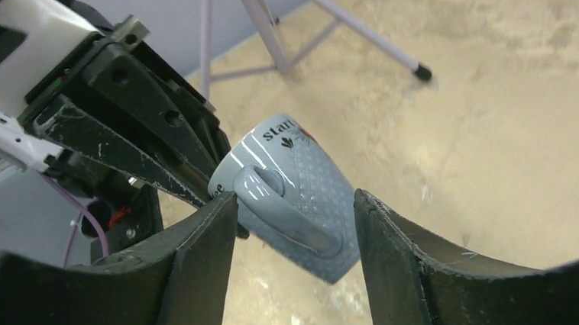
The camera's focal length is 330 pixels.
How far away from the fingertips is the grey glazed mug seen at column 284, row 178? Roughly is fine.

1 in

